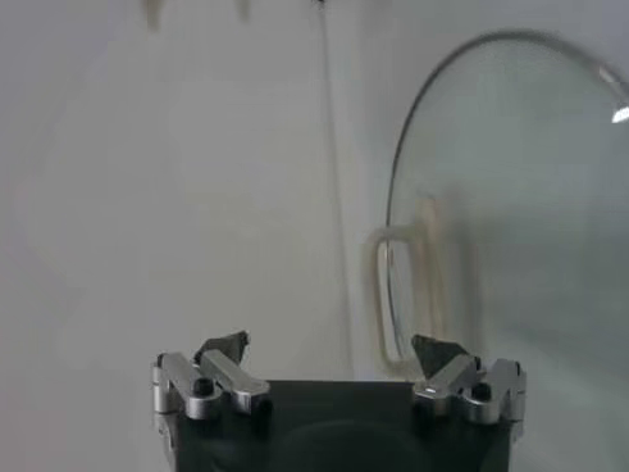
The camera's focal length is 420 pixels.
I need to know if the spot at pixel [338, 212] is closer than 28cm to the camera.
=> No.
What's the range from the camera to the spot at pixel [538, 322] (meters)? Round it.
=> 0.22m.
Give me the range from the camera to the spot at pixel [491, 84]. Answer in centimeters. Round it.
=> 24cm.
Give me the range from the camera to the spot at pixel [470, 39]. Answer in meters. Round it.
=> 0.25m.
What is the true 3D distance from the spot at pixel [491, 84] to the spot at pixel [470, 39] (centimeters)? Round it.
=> 4cm.
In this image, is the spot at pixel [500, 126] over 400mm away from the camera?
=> No.
